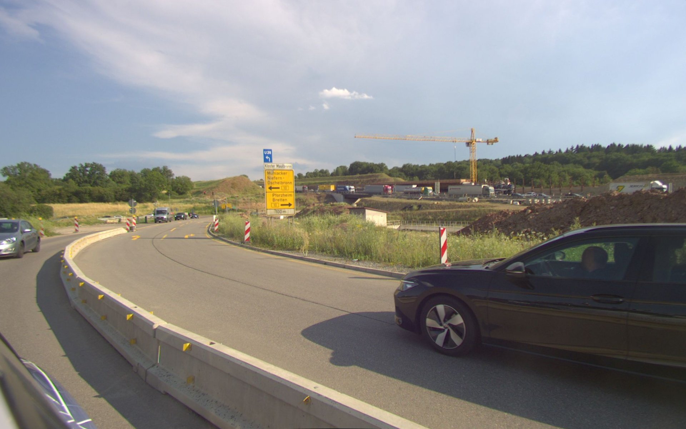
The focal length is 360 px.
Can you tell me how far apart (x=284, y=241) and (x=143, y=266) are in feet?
21.9

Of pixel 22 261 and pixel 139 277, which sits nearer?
pixel 139 277

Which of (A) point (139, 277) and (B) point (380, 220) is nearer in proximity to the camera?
(A) point (139, 277)

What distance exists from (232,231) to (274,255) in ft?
35.3

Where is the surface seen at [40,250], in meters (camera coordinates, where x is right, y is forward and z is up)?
(-13.92, 16.70, -1.69)

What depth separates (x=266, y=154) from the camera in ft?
76.7

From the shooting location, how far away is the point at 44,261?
1279cm

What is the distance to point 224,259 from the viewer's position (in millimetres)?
13315

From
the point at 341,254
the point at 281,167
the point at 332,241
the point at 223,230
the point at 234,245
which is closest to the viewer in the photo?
the point at 341,254

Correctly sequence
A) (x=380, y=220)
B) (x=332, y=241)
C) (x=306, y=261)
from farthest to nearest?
(x=380, y=220)
(x=332, y=241)
(x=306, y=261)

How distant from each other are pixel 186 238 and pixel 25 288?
59.9ft

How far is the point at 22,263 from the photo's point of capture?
12.2 metres

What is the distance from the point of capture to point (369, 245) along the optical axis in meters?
13.2

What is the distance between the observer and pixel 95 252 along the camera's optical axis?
15968mm

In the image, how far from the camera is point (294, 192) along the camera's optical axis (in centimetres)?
2399

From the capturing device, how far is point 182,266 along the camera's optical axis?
1136 cm

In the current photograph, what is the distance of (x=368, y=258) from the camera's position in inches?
485

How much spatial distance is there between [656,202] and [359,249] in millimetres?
11901

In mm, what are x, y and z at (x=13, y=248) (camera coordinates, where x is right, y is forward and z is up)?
(-12542, 13795, -1332)

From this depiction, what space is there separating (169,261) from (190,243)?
29.9 feet

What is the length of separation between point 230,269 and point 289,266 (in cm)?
181

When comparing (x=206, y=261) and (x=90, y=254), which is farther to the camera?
(x=90, y=254)

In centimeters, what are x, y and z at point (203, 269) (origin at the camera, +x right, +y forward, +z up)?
(-415, 1100, -168)
